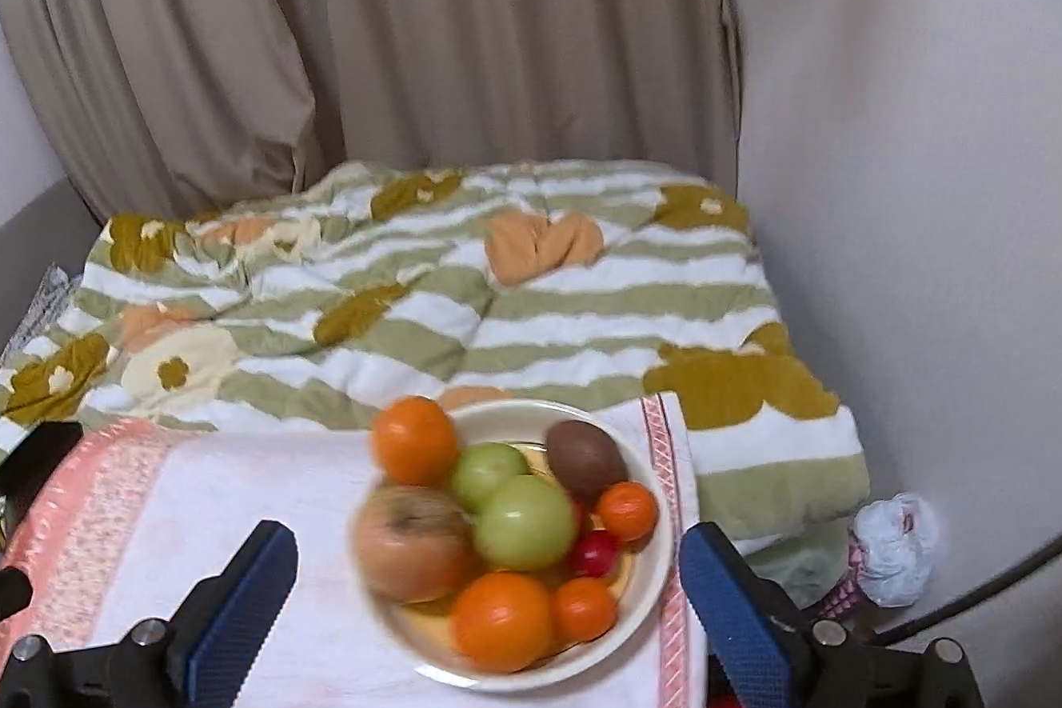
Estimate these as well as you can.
To centre the white bag near column 891, row 550 by trimming the frame, which side should I trim, right or left?
Left.

Passing an item from the spot of the kiwi to the spot of the brownish apple, which image direction does it move: left or right?
Left.

From the camera's view, which of the two is not the leftmost: the brownish apple or the kiwi?
The kiwi.

